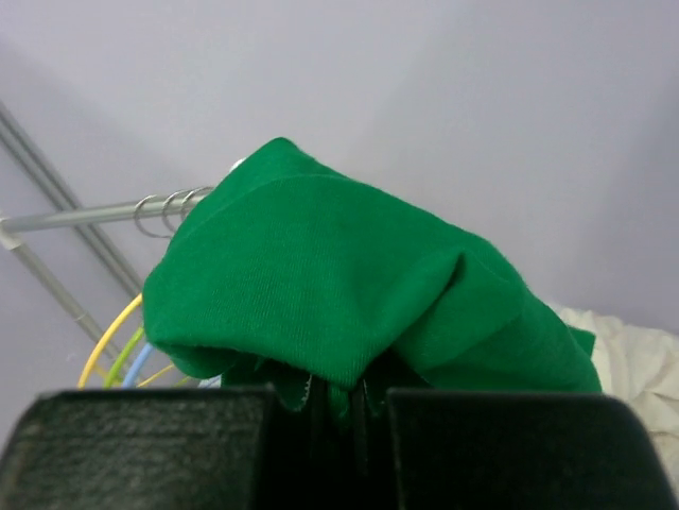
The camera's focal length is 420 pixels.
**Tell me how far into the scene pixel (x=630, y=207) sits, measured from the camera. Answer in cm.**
about 57.1 cm

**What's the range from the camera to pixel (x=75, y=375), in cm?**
about 77.1 cm

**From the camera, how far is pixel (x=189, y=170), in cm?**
about 68.6 cm

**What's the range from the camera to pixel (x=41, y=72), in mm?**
about 627 mm

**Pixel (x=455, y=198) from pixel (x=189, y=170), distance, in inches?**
about 17.0 in

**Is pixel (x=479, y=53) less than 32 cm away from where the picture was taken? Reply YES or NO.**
NO

